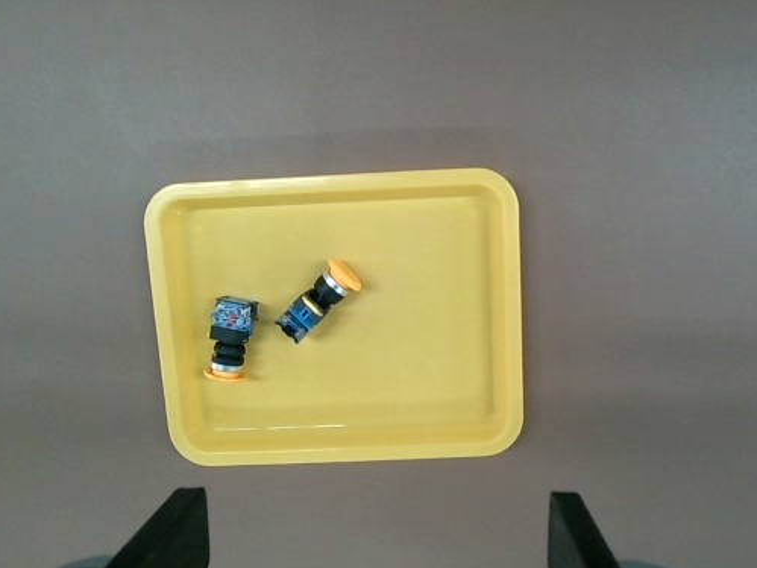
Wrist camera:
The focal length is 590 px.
the yellow tray @ (436, 321)_width:
33.2cm.
the yellow tray @ (436, 321) observed depth:
55.7cm.
